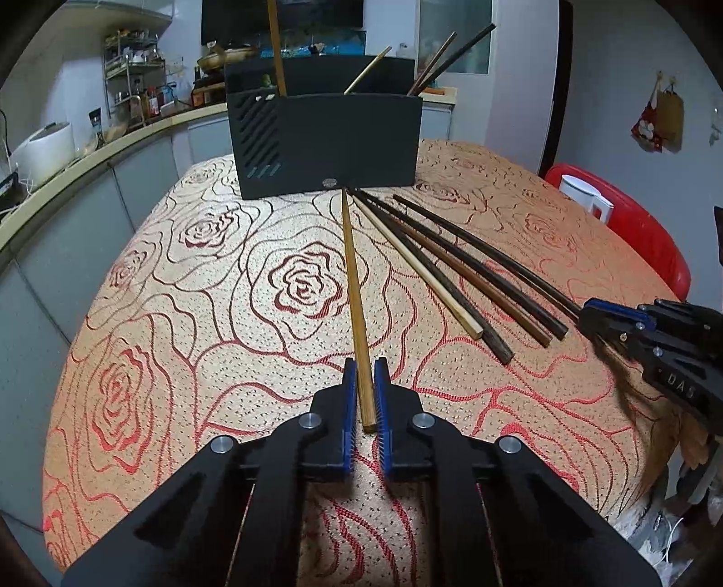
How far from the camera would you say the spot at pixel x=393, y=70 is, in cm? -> 25.0
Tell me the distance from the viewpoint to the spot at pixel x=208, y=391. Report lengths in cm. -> 12.1
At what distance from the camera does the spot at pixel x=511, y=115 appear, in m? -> 0.762
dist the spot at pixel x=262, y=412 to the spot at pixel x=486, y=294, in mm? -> 156
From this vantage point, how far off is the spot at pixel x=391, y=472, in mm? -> 63
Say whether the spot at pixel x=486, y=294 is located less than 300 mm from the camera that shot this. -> yes
